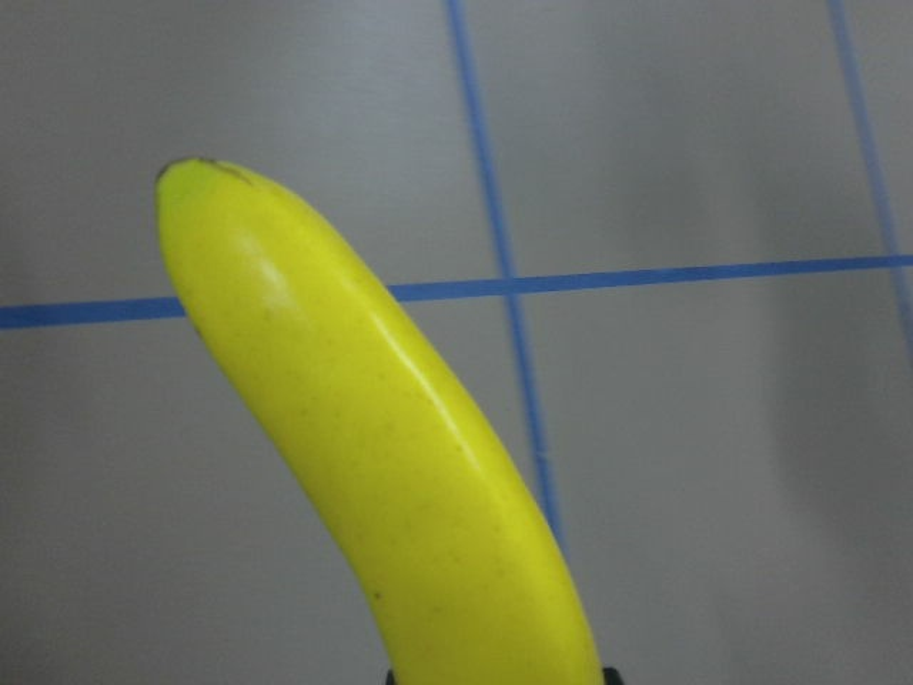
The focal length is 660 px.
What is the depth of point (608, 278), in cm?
43.7
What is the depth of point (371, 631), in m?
0.342
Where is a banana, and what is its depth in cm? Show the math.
Location: (414, 484)
Edge pixels: (296, 475), (458, 383)
Span in pixels = sqrt((458 - 296)**2 + (475 - 383)**2) = 186 px
Actual span ~ 3.6 cm
Distance = focal length * actual span / span in pixels = 660 * 3.6 / 186 = 12.8 cm
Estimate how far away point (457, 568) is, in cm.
11.5
